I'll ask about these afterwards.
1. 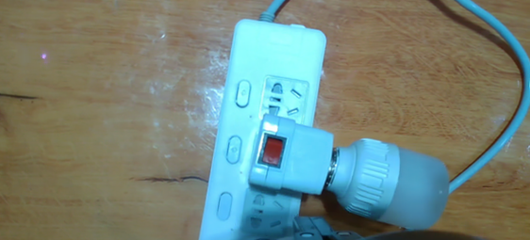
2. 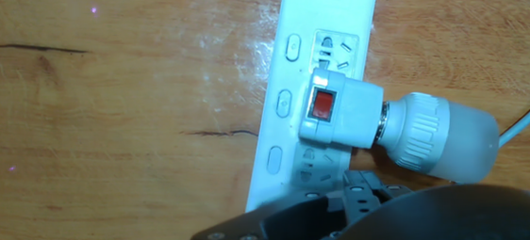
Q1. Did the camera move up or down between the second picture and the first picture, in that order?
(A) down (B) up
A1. B

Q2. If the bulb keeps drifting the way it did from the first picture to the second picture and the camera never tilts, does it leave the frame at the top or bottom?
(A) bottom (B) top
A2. B

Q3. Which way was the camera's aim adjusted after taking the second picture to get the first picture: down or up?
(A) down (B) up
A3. B

